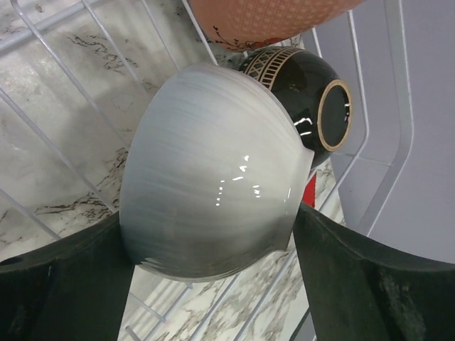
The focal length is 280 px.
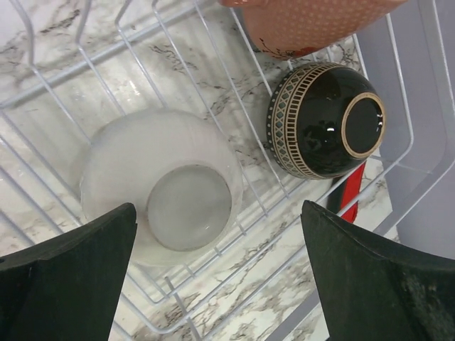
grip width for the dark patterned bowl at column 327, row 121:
10 cm
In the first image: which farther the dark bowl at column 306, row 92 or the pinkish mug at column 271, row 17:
The dark bowl
